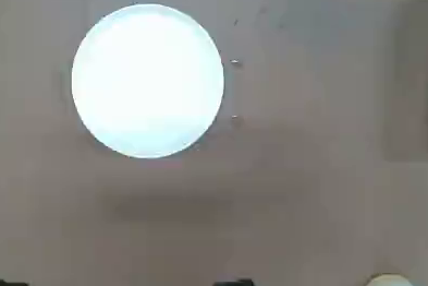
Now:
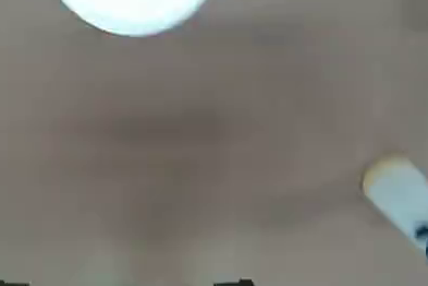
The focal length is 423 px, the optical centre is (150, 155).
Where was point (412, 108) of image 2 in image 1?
[401, 226]
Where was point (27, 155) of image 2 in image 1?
[40, 264]
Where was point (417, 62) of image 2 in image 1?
[400, 185]
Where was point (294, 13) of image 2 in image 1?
[287, 142]
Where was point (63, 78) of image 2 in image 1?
[80, 193]
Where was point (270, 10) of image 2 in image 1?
[266, 139]
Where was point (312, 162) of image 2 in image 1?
[311, 276]
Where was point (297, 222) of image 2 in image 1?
out of view
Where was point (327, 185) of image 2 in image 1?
out of view
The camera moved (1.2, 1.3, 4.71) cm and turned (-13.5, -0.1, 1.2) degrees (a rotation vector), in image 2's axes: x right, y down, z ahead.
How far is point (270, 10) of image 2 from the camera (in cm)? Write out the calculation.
Same point in image 1: (266, 139)
Lens distortion: small
Corrected for the turn = (266, 139) rotated by (13.5, 0.1, -1.2) degrees = (270, 34)
Parallax in y = 34 - 10 = 24 px
Pixels from centre = 34 - 155 = -121 px
Depth = (focal length * move down - pixels from centre * move ahead) / parallax = (423 * 1.3 - (-121) * 4.71) / 24 = (549.9 - (-569.91)) / 24 = 1119.81 / 24 = 46.7 cm
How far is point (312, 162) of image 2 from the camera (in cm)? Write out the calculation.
Same point in image 1: (311, 276)
Lens distortion: small
Corrected for the turn = (311, 276) rotated by (13.5, 0.1, -1.2) degrees = (307, 170)
Parallax in y = 170 - 162 = 8 px, too small to triangulate
Depth by eye ~ 55.9 cm
